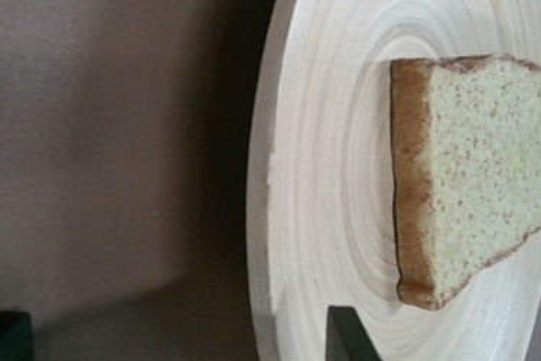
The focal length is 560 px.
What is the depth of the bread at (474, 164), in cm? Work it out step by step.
Real span: about 11.0 cm
Opposite edges: (470, 57), (479, 271)
Apparent span = sqrt((479 - 470)^2 + (271 - 57)^2) = 214 px
Depth = focal length * real span / apparent span = 560 * 11.0 / 214 = 28.8 cm
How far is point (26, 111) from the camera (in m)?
0.14
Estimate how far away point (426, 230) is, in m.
0.26
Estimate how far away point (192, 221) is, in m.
0.19
